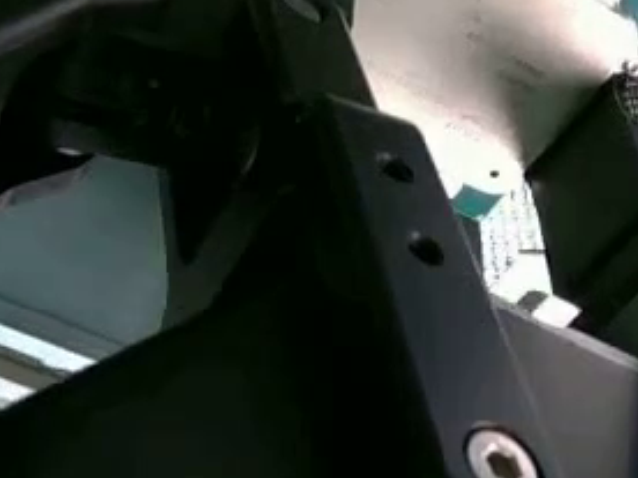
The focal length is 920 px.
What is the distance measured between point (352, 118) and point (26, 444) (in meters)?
0.046

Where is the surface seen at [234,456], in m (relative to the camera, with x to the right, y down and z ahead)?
(-0.006, 0.016, 0.069)

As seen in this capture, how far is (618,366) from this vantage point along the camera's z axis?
96 mm

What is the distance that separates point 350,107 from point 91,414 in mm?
43

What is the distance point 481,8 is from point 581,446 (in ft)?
0.267

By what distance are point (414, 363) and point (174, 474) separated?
0.065 feet

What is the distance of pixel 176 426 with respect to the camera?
2.72 inches

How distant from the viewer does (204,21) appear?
11.9cm

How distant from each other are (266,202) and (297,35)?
22mm

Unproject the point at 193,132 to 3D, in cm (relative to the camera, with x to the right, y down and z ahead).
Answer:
(-1.6, -1.3, 11.8)

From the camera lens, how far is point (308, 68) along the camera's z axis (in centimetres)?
10.3

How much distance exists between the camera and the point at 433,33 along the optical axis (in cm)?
14.6

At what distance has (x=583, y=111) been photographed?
15.1cm

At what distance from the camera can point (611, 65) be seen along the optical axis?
14.7 cm

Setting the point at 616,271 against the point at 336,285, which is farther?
the point at 616,271

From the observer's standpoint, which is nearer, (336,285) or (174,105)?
(336,285)

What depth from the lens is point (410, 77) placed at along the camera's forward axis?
149 millimetres

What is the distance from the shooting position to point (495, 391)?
0.073 metres

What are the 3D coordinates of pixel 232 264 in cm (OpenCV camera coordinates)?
(-0.9, 0.3, 10.4)
